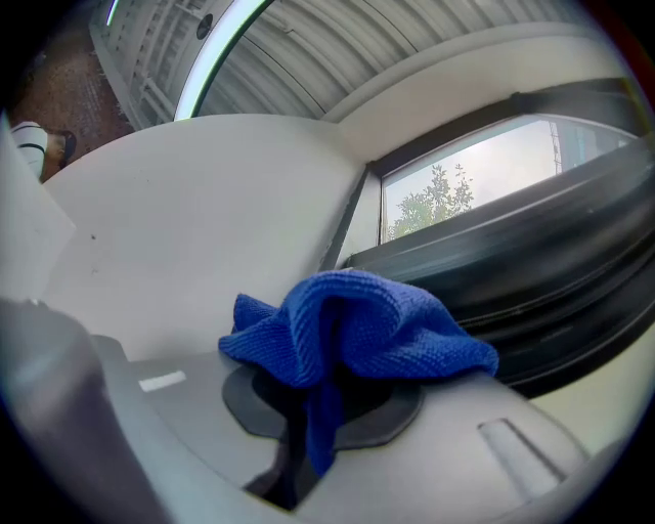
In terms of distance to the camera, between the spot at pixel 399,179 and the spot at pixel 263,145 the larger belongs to the spot at pixel 399,179.
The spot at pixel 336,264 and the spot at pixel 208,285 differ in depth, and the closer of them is the spot at pixel 208,285.
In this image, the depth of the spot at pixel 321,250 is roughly 0.241 m.
